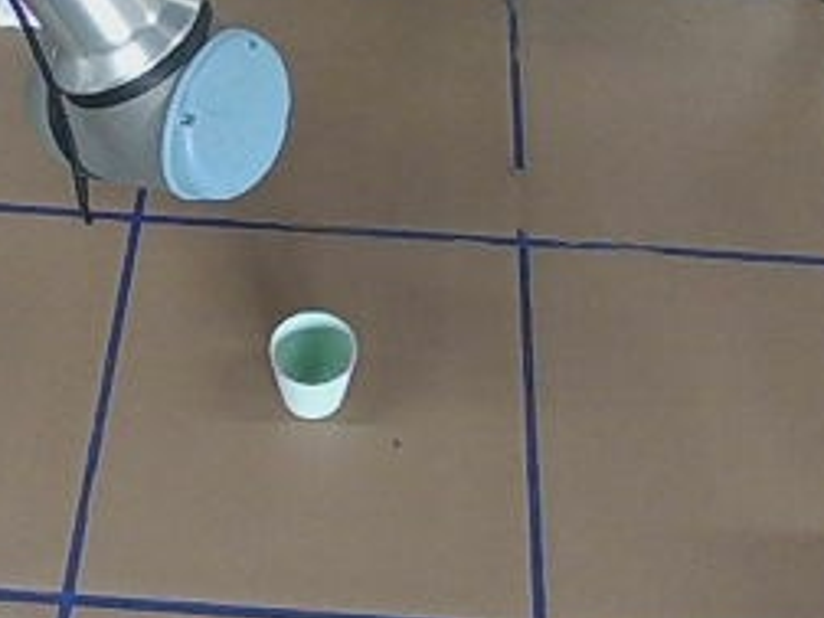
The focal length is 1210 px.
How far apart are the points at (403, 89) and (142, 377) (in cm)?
45.2
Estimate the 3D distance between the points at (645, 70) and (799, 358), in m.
0.392
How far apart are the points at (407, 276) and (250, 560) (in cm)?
33.4
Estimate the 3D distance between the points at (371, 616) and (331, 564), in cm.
5.6
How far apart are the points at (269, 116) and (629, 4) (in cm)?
76.0
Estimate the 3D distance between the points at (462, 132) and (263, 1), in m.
0.306
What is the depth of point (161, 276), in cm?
121.3
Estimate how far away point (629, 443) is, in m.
1.107
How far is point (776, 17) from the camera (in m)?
1.424
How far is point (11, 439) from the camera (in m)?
1.106
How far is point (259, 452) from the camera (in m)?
1.099
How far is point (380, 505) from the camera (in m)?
1.069
